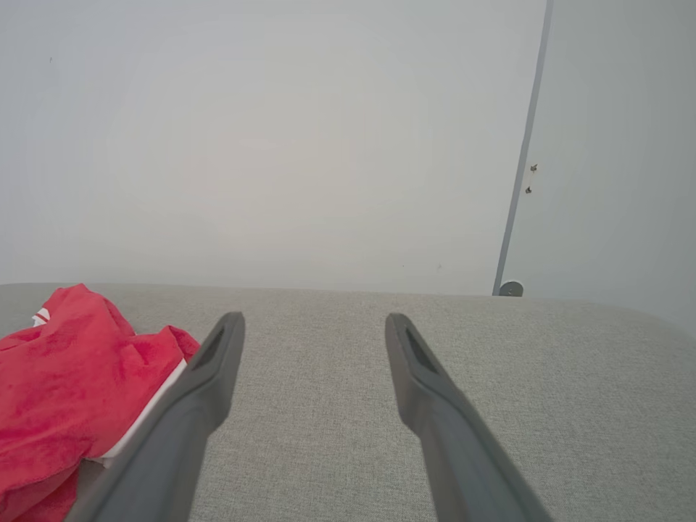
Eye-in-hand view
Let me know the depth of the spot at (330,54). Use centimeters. 53.9
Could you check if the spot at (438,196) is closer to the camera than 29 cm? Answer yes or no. no
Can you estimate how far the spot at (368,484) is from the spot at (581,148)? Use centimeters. 63.7
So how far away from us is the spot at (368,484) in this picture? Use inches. 9.5
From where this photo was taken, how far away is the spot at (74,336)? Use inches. 10.3
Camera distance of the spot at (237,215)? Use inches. 25.5
